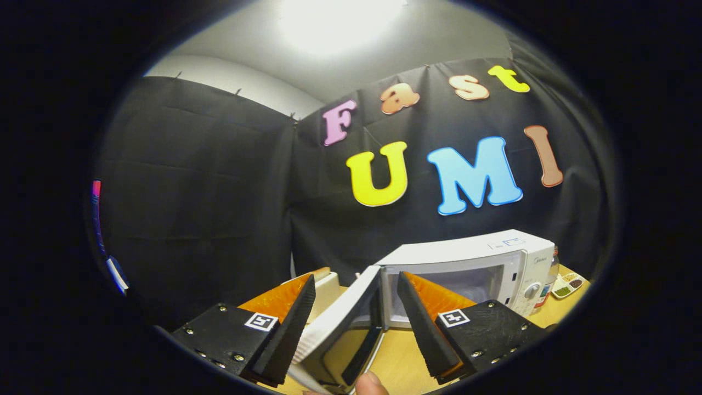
Question: camera to the microwave at pixel column 482, row 263 distance pls
If it isn't there, say "NOT_FOUND".
Answer: about 24.9 centimetres

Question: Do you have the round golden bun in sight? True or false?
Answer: false

